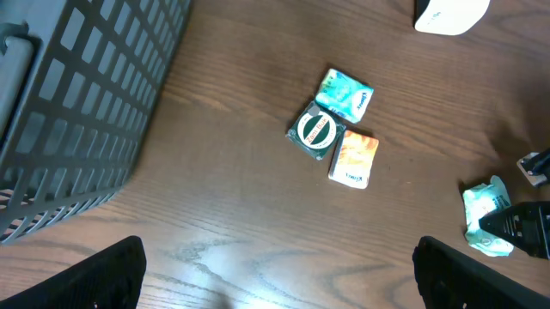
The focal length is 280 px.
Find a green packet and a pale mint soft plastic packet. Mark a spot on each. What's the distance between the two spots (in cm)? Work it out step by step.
Green packet: pixel (315, 131), depth ≈ 40.0 cm
Pale mint soft plastic packet: pixel (485, 197), depth ≈ 42.8 cm
Offset in the image plane ≈ 28.6 cm
Depth offset = 42.8 - 40.0 = 2.8 cm
Distance = √(offset in the image plane² + depth offset²) = √(28.6² + 2.8²) = 28.7 cm
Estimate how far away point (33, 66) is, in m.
0.153
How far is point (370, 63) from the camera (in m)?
0.444
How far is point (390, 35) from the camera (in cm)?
45.1
